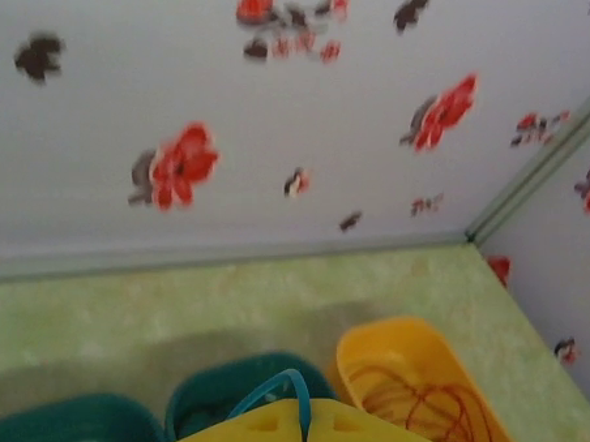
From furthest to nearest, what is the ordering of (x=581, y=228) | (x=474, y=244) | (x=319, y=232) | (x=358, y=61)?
(x=474, y=244)
(x=581, y=228)
(x=319, y=232)
(x=358, y=61)

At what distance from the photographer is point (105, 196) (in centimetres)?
51.3

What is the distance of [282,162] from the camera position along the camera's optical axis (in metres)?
0.59

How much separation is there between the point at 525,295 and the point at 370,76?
54.1 cm

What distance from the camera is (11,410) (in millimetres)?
413

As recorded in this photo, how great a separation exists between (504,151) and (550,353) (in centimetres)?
31.4

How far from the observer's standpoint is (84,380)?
454mm

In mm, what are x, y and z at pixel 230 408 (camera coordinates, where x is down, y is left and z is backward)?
(181, 62, -488)

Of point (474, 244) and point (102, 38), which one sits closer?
point (102, 38)

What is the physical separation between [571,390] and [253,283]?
0.49 meters

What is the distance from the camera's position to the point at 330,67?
1.673 ft

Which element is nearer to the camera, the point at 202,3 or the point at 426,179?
the point at 202,3

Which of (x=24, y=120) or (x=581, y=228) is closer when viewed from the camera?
(x=24, y=120)

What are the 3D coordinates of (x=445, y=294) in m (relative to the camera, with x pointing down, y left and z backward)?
(0.109, -0.224, -0.759)

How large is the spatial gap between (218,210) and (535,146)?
1.704 ft

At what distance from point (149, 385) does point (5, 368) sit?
0.400ft

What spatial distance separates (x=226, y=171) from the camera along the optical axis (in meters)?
0.56

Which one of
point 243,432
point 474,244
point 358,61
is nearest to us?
point 243,432

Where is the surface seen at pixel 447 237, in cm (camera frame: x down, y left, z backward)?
(3.0, -26.3, -88.5)

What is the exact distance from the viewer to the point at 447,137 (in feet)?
2.24

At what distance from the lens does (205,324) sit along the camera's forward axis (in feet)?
1.80

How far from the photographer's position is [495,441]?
53.6cm

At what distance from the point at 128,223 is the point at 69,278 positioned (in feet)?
0.27
